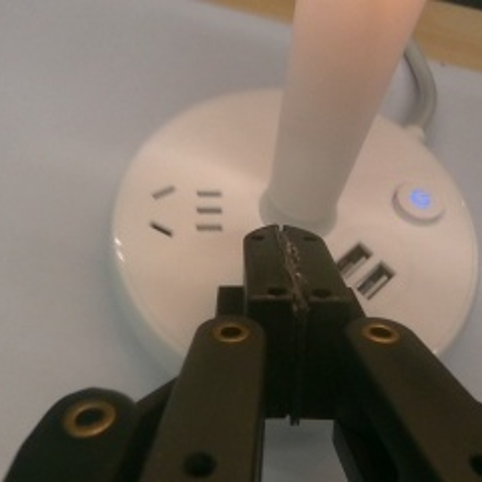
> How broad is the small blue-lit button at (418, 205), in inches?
0.6 in.
